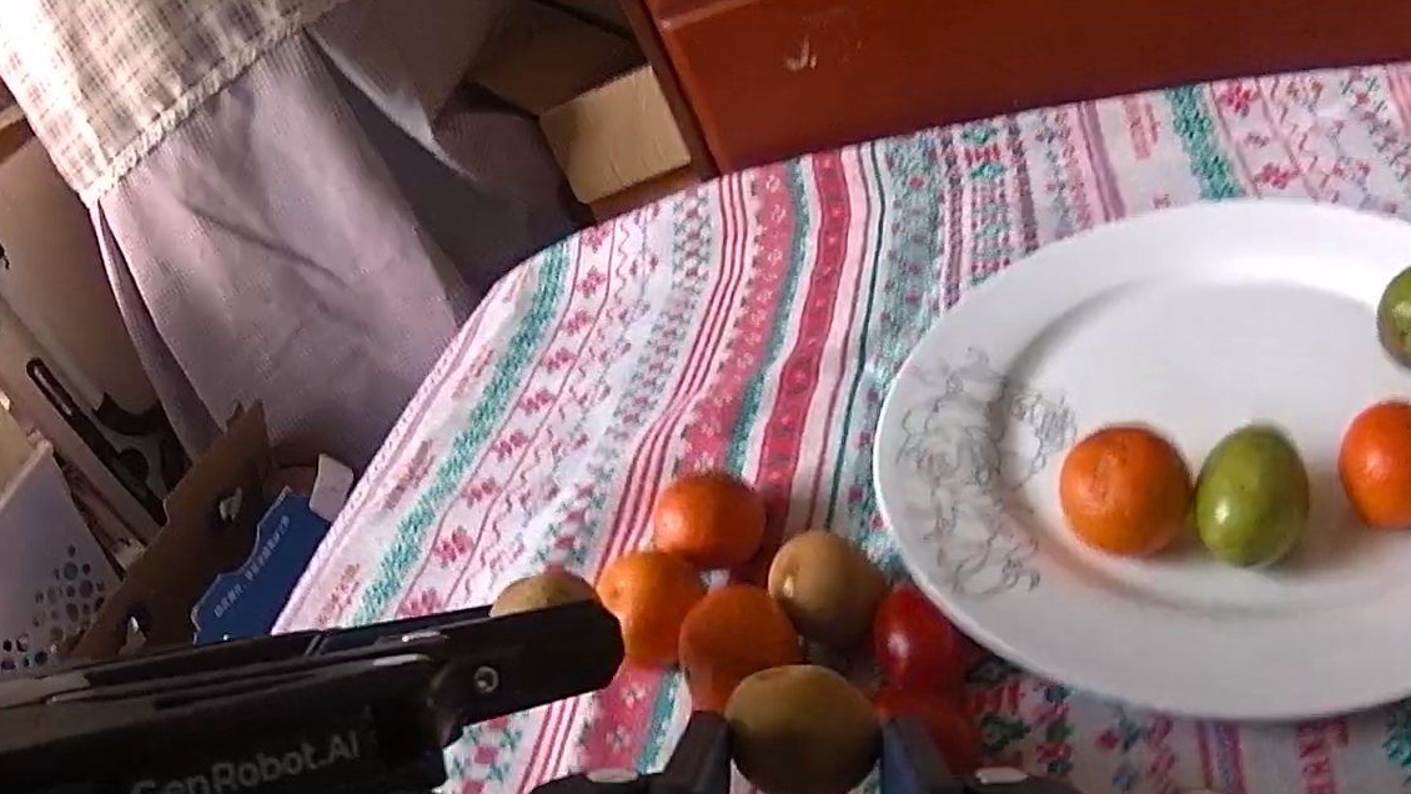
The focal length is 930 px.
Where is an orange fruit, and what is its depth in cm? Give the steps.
Pixel: (1126, 485)
Endpoints: (1125, 426), (1125, 554)
Apparent size = 554 − 426 = 128 px
True size ≈ 2.9 cm
Depth = focal length × true size / apparent size = 930 × 2.9 / 128 = 21.1 cm
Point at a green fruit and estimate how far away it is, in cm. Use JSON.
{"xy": [1251, 496], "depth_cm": 18.3}
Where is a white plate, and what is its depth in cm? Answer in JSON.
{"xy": [1189, 321], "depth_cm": 26.6}
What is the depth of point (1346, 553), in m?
0.187
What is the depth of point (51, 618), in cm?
55.4
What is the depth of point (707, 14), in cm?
38.0
